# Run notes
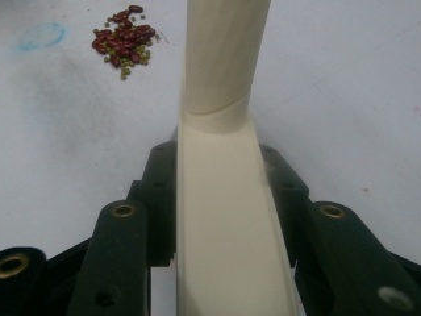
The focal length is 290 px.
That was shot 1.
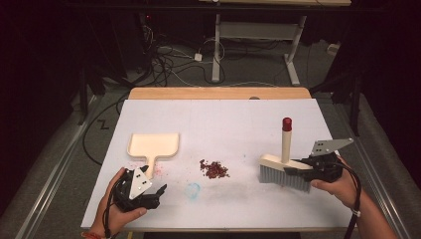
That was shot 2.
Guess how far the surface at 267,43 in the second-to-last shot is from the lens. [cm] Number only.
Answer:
26.4
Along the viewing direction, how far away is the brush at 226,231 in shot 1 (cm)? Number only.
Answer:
7.7
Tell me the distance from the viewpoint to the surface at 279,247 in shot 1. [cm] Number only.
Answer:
7.4
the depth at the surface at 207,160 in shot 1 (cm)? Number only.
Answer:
9.3
